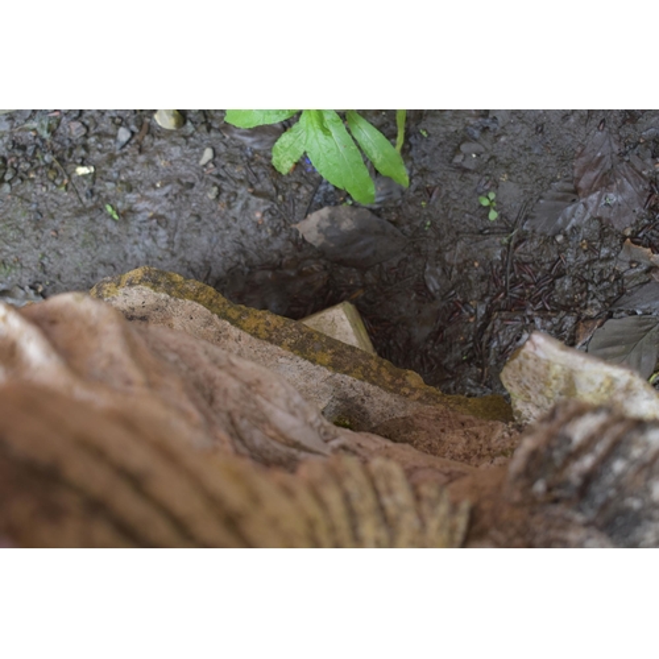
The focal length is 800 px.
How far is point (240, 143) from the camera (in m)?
0.601
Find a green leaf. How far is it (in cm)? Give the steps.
Position in the image: (336, 154)
Endpoints: (306, 110), (369, 203)
Apparent size = sqrt((369 - 306)^2 + (203 - 110)^2) = 112 px
Actual size ≈ 7.1 cm
Distance = focal length * actual size / apparent size = 800 * 7.1 / 112 = 50.7 cm
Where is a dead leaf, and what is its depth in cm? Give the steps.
Position in the image: (593, 190)
Endpoints: (527, 227), (641, 161)
Apparent size = sqrt((641 - 527)^2 + (227 - 161)^2) = 132 px
Actual size ≈ 9.3 cm
Distance = focal length * actual size / apparent size = 800 * 9.3 / 132 = 56.4 cm
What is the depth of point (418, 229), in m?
0.592
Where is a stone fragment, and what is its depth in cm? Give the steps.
Position in the image: (289, 351)
Endpoints: (99, 284), (510, 418)
Apparent size = sqrt((510 - 99)^2 + (418 - 284)^2) = 432 px
Actual size ≈ 25.4 cm
Distance = focal length * actual size / apparent size = 800 * 25.4 / 432 = 47.0 cm
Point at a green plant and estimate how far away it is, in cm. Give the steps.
Position in the image: (332, 146)
Endpoints: (227, 114), (405, 169)
Apparent size = sqrt((405 - 227)^2 + (169 - 114)^2) = 186 px
Actual size ≈ 11.7 cm
Distance = focal length * actual size / apparent size = 800 * 11.7 / 186 = 50.3 cm
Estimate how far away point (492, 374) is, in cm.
57.8
